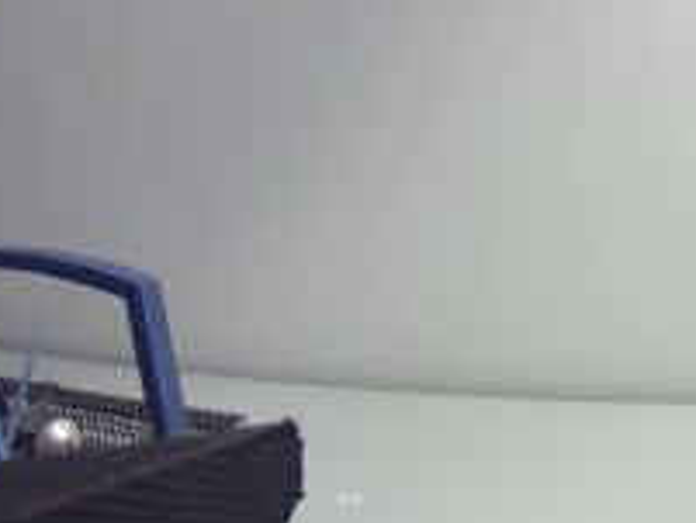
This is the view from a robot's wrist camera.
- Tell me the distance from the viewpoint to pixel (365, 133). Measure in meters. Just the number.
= 0.836
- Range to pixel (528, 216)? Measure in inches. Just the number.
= 31.0
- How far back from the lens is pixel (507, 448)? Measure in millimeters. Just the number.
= 664
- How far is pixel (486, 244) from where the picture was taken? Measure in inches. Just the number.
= 31.8
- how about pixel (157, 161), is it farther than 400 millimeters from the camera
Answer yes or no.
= yes
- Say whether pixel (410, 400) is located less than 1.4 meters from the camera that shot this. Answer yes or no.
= yes
